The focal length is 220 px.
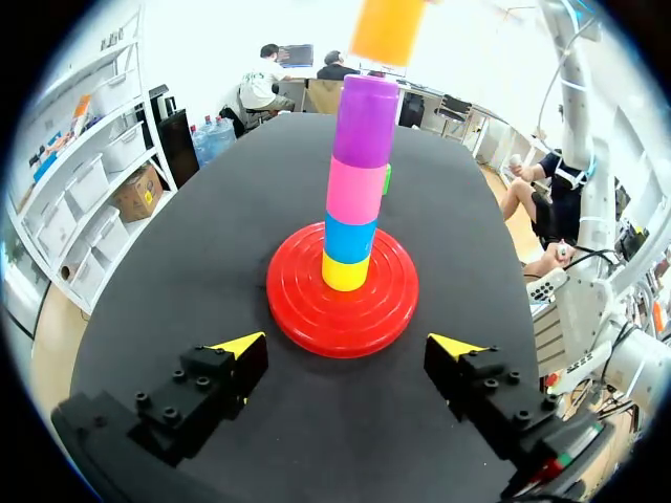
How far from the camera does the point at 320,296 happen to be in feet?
0.719

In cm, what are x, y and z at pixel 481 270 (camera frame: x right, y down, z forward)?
(20.5, 2.2, 28.8)

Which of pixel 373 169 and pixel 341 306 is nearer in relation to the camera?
pixel 373 169

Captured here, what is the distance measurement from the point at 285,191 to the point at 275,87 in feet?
7.529

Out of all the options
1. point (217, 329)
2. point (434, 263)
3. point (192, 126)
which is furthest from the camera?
point (192, 126)

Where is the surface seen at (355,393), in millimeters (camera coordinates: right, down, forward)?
(10, 131, 181)

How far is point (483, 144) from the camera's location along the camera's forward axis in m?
2.267

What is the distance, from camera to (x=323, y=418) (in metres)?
0.163

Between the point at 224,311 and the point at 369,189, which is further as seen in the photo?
the point at 224,311

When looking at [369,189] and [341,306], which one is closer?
[369,189]

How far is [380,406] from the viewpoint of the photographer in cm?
17.4

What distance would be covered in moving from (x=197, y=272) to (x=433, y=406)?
32.0 centimetres

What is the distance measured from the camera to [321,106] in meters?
1.642

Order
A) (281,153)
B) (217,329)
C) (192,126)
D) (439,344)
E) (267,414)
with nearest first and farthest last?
(439,344)
(267,414)
(217,329)
(281,153)
(192,126)

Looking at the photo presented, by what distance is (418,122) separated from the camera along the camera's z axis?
2204 mm

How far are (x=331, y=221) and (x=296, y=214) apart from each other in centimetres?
17.5

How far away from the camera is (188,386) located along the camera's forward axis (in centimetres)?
5.1

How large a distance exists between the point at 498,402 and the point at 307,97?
2.559m

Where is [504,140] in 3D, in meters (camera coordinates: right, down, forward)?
(2.088, -1.515, 2.043)

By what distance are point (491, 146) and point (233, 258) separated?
10.671 feet

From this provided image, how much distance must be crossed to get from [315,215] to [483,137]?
3.039 m

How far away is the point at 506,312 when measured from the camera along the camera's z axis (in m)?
0.244

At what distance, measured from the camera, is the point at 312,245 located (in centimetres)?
25.8
